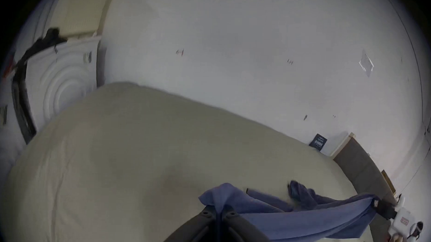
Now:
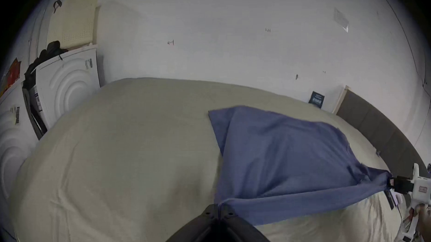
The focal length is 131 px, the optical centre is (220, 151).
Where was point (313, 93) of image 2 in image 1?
[317, 135]
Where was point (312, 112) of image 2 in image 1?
[311, 162]
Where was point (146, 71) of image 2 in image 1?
[148, 79]
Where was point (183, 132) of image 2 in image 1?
[170, 203]
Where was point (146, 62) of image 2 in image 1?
[150, 69]
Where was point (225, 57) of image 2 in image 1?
[236, 83]
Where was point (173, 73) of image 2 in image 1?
[176, 88]
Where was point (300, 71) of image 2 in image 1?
[310, 112]
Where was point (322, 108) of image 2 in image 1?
[321, 150]
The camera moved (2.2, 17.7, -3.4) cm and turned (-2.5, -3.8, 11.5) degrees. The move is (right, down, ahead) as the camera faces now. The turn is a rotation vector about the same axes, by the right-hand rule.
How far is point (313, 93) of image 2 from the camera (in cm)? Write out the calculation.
Same point in image 1: (317, 135)
Lens distortion: too large to triangulate
Depth ≈ 90.9 cm
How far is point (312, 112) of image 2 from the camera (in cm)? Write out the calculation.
Same point in image 1: (311, 162)
Lens distortion: too large to triangulate
Depth ≈ 70.8 cm
